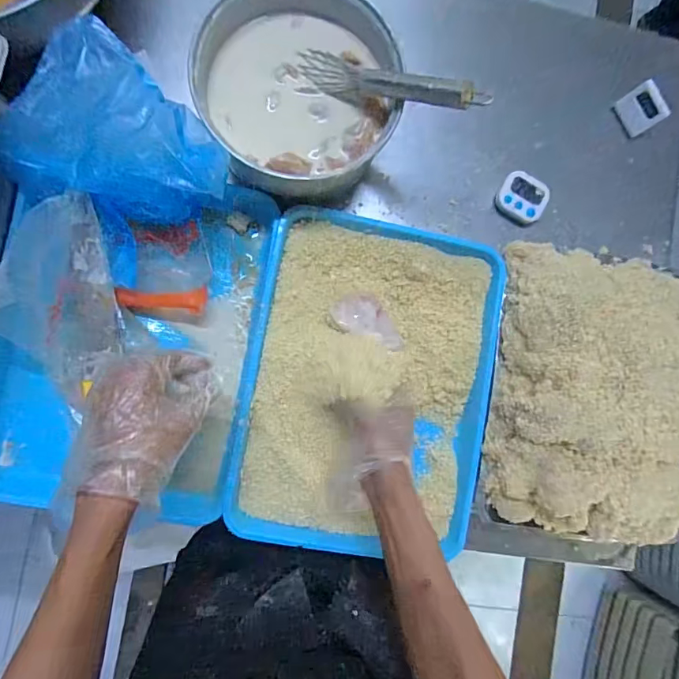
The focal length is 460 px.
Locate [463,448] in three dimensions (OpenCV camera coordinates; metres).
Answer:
(0.164, 0.143, 0.604)

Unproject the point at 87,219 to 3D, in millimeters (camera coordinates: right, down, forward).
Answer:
(-293, -139, 533)

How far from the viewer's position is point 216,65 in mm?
533

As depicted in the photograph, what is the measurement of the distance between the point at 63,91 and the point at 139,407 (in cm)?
34.6

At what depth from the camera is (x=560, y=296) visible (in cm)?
54.5

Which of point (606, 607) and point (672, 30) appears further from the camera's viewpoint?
point (672, 30)

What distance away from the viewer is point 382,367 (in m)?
0.547

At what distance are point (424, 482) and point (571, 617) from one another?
132.1 cm

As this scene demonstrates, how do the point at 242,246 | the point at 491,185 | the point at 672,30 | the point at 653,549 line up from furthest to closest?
the point at 672,30 > the point at 653,549 > the point at 491,185 > the point at 242,246

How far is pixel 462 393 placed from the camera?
2.012 feet

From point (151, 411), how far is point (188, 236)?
280 mm

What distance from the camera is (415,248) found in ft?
1.981

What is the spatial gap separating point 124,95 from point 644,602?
1.749m

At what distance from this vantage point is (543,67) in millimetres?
713

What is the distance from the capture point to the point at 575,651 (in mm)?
1479

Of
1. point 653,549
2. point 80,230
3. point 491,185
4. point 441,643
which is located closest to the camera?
point 441,643

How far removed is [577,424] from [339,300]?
0.317 m

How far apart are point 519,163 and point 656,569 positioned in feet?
4.305

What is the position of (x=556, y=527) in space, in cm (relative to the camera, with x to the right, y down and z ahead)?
(27.4, 23.8, 58.0)

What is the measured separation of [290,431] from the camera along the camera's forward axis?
55.5 cm

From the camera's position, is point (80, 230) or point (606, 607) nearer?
point (80, 230)

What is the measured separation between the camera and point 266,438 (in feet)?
1.826

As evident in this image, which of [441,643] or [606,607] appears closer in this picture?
[441,643]
